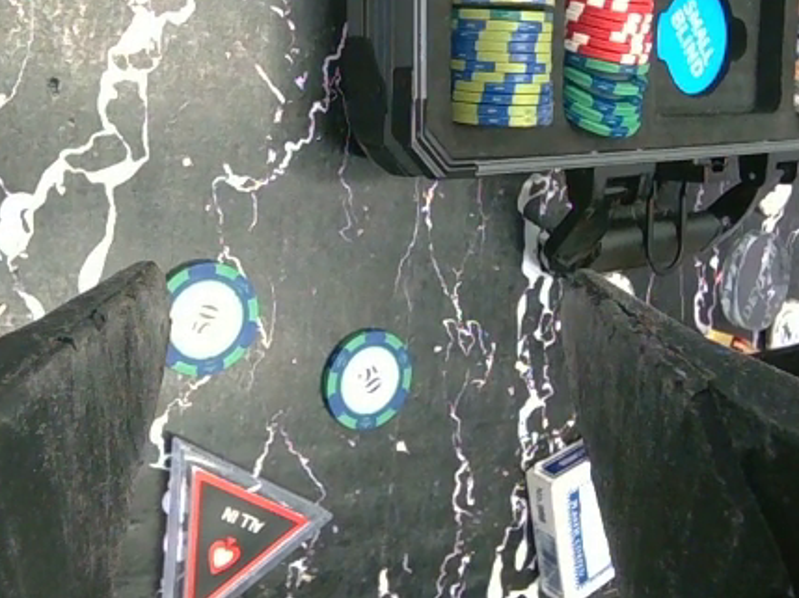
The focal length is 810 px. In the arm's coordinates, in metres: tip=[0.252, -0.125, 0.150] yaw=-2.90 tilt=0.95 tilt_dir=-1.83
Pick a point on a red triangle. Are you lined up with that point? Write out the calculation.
Red triangle: pixel (205, 479)
Spot straight below the gripper: (129, 214)
Gap right in the image ≈ 0.022 m
Gap up in the image ≈ -0.093 m
Image right, in the arm's axes = (cos(yaw), sin(yaw)) = (cos(-2.90), sin(-2.90)) = (-0.971, -0.239)
Image up, in the arm's axes = (-sin(yaw), cos(yaw)) = (0.239, -0.971)
Move = gap right * image right + gap up * image up = 0.022 * (-0.971, -0.239) + (-0.093) * (0.239, -0.971) = (-0.044, 0.085) m
New position = tip + move = (0.252, -0.125) + (-0.044, 0.085) = (0.208, -0.040) m
Distance to move = sqrt((-0.044)^2 + 0.085^2) = 0.096 m
Lined up (within 0.02 m)? 0.096 >= 0.02, so no
